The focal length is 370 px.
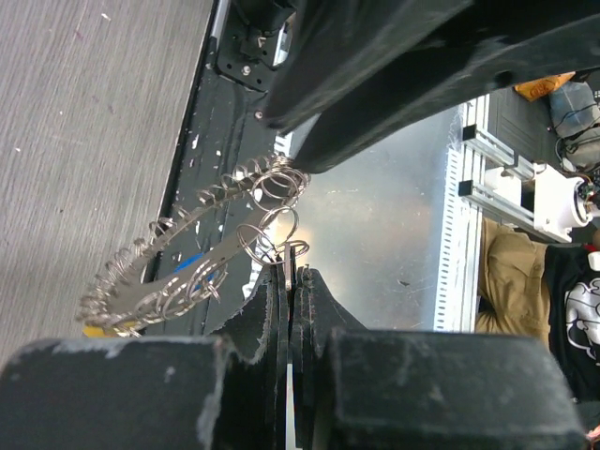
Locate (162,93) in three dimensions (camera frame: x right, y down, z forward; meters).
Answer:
(-0.147, -0.142, 0.389)

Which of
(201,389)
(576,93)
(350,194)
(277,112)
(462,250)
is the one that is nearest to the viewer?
(201,389)

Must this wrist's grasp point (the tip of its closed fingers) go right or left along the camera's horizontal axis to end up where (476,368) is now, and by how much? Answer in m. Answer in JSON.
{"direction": "right", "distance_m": 0.019}

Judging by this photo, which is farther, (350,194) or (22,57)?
(350,194)

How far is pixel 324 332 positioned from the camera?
7.9 cm

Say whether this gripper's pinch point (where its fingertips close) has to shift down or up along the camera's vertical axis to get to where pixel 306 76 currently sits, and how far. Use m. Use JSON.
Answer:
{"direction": "up", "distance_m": 0.070}

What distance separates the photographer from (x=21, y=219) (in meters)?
0.313

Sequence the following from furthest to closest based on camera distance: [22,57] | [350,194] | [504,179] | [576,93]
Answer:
[576,93] → [504,179] → [350,194] → [22,57]

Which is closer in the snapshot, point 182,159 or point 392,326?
point 182,159

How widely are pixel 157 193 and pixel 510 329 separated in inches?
35.57

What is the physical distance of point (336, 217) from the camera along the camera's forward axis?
51.5 cm

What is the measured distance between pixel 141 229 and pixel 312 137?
0.924ft

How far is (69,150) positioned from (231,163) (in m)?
0.161

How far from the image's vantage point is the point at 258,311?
0.093 m

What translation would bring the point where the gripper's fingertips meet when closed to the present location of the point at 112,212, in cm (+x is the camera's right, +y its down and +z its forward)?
(-17.9, -3.2, 20.4)

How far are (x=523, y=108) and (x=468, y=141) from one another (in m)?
2.489

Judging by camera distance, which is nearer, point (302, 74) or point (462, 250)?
point (302, 74)

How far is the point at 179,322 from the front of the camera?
38.1 cm

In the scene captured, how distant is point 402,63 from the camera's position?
0.452ft

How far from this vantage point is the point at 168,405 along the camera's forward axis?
3.1 cm

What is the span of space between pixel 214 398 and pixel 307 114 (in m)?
0.107

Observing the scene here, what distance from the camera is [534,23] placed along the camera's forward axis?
122 millimetres

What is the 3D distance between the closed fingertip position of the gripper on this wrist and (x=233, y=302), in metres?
0.285

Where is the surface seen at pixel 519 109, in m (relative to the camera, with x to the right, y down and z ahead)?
(1.593, -0.858, 2.652)

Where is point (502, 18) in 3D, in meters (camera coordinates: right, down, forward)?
(0.070, -0.073, 0.127)

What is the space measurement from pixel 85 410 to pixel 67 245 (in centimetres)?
35.8

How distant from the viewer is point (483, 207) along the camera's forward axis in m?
0.736
